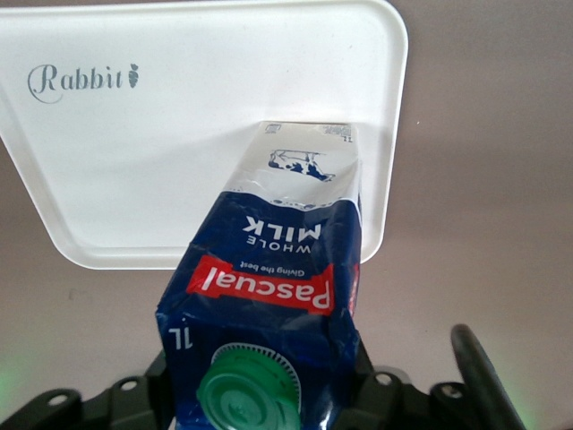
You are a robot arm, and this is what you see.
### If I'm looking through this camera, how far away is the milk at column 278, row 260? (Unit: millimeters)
around 131 millimeters

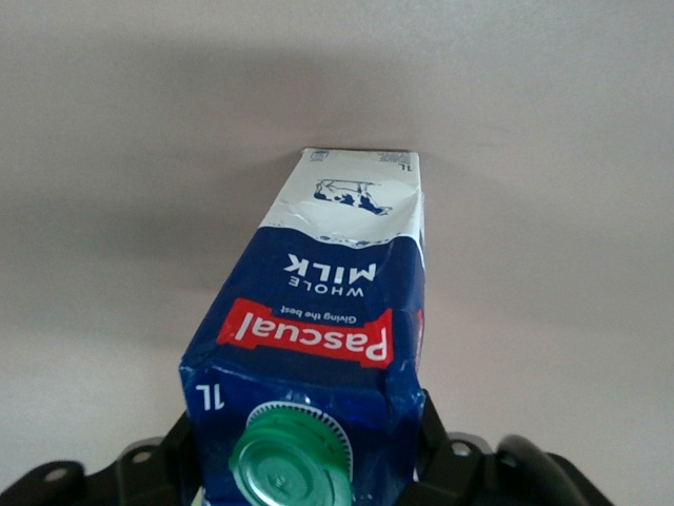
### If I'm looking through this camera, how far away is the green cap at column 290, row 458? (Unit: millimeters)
around 106 millimeters

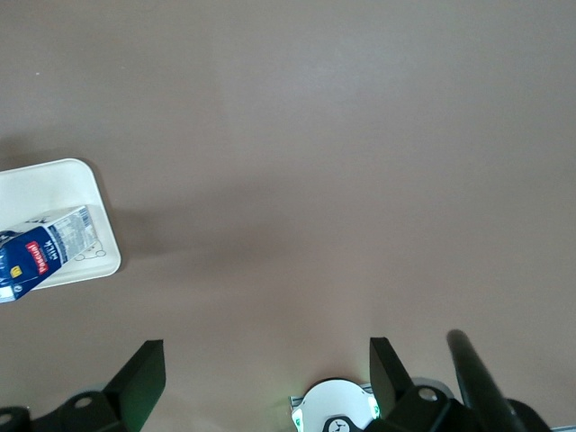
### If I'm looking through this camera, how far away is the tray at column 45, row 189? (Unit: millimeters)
around 603 millimeters

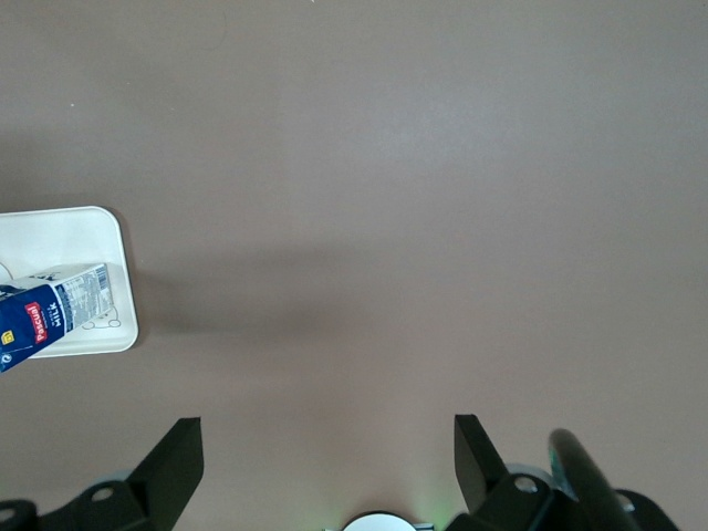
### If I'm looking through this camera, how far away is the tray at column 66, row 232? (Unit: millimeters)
around 615 millimeters

